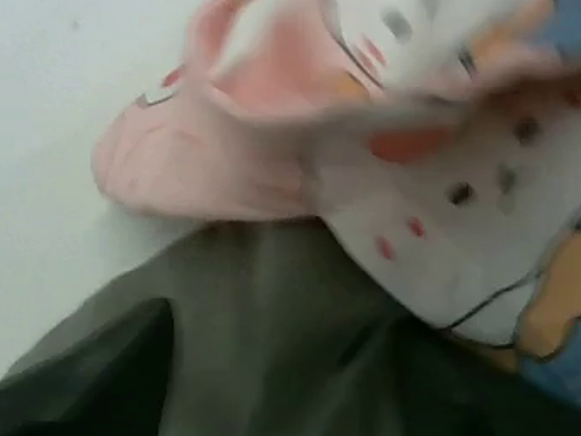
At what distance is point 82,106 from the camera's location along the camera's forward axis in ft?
0.970

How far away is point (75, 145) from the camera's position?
29.5cm

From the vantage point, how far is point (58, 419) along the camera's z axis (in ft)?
0.274

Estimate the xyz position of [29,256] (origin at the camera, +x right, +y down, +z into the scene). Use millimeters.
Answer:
(-114, 17, 293)

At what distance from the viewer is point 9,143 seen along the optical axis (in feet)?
0.985

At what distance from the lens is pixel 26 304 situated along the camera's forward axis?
0.291 m

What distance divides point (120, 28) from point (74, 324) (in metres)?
0.130

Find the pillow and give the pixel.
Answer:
[251,401]

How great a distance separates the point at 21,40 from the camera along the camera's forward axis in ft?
0.998

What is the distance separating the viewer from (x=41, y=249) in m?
0.292

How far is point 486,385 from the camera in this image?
91 mm

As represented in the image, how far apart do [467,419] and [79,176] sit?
0.799ft

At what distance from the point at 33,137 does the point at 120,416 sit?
217 millimetres

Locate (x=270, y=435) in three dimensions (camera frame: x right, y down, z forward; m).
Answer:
(-0.006, 0.068, 0.208)
